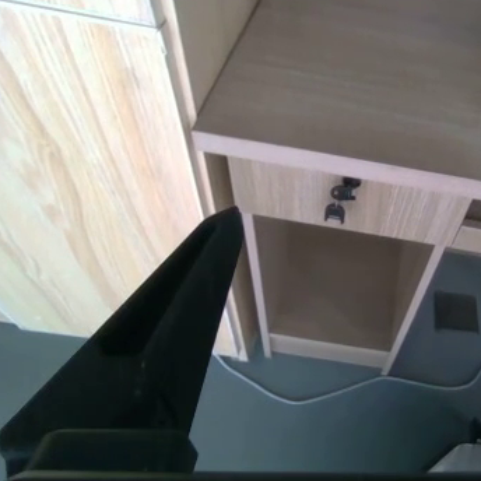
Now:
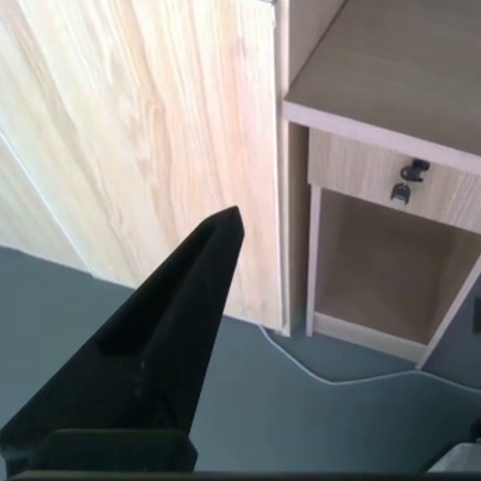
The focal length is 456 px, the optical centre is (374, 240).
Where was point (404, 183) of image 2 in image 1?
[336, 203]
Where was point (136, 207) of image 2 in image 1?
[52, 254]
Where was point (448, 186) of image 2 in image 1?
[383, 201]
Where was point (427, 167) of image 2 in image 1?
[358, 184]
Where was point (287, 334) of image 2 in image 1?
[244, 359]
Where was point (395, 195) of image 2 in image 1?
[328, 215]
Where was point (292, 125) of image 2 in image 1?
[208, 155]
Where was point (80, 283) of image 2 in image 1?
[9, 335]
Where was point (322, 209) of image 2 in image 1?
[257, 234]
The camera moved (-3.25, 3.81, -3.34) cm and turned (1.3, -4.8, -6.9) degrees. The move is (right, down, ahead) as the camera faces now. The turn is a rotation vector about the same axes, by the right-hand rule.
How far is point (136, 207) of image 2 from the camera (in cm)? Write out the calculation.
Match in image 1: (52, 254)
Lens distortion: small
Corrected for the turn = (52, 254) rotated by (-1.3, 4.8, 6.9) degrees = (106, 229)
Shift in x = 106 − 136 = -30 px
Pixels from centre = 106 − 374 = -268 px
Depth = (focal length × move right − pixels from centre × move ahead) ÷ shift = (456 × (-3.25) − (-268) × (-3.34)) ÷ (-30) = (-1482 − 895.12) ÷ (-30) = -2377.12 ÷ (-30) = 79.2 cm
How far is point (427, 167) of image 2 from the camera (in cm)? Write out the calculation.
Match in image 1: (358, 184)
Lens distortion: small
Corrected for the turn = (358, 184) rotated by (-1.3, 4.8, 6.9) degrees = (402, 195)
Shift in y = 195 − 167 = 28 px
Pixels from centre = 195 − 240 = -45 px
Depth = (focal length × move down − pixels from centre × move ahead) ÷ shift = (456 × 3.81 − (-45) × (-3.34)) ÷ 28 = (1737.36 − 150.3) ÷ 28 = 1587.06 ÷ 28 = 56.7 cm
